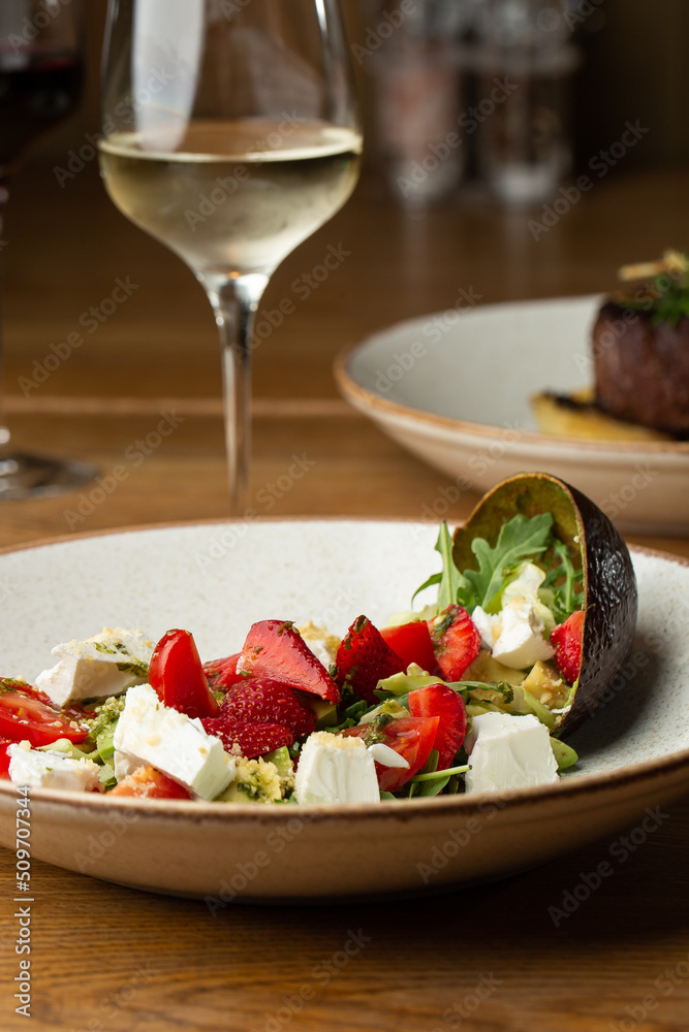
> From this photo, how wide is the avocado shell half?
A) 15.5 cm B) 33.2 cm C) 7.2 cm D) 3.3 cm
C
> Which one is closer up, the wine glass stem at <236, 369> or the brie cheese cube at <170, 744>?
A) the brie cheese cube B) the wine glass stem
A
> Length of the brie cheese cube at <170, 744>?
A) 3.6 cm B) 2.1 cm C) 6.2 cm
A
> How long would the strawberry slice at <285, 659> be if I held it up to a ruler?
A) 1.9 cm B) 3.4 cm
B
